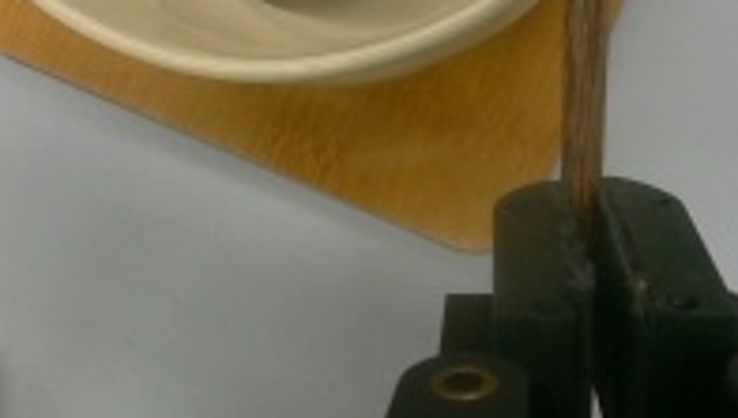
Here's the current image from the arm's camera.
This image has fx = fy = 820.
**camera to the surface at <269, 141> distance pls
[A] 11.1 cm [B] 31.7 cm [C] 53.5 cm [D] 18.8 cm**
D

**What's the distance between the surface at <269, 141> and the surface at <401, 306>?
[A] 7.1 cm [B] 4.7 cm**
B

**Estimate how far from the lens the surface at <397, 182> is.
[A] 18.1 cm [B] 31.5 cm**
A

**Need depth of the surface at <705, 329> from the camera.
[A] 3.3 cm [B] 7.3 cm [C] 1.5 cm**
B

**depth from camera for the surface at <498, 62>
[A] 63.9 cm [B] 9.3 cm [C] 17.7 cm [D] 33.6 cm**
C

